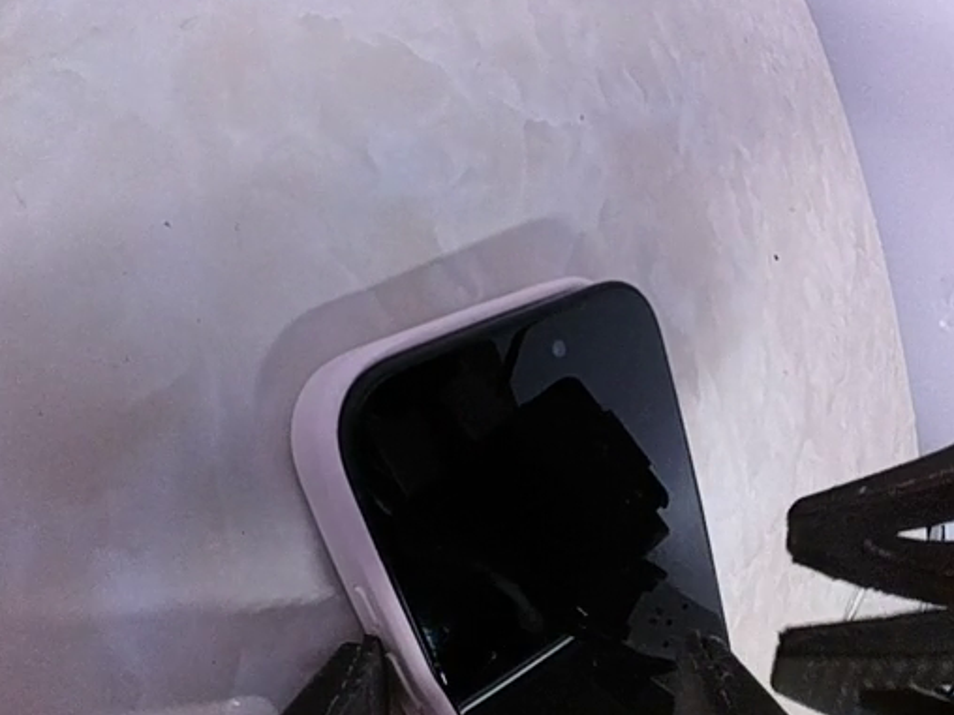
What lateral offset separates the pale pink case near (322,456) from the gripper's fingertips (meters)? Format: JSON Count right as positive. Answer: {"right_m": -0.029}
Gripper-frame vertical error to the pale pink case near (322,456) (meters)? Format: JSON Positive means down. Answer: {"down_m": -0.033}
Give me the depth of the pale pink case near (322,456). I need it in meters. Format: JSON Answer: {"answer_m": 0.090}
